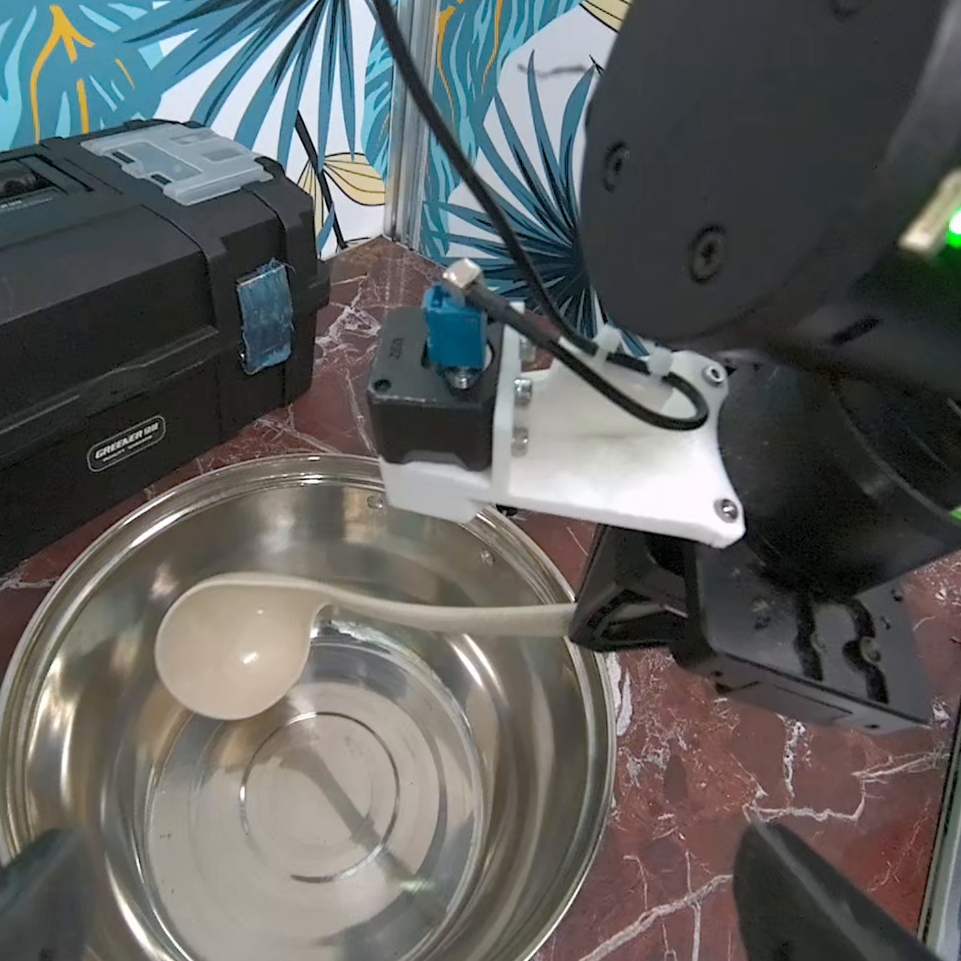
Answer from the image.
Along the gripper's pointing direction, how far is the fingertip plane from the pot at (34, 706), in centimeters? 14.8cm in the pointing direction.
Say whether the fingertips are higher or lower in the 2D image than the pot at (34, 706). The fingertips are lower in the 2D image.
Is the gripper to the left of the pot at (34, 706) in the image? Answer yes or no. no
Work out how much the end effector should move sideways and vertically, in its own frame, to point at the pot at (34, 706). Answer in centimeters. Go 15.9cm left and 12.2cm down.
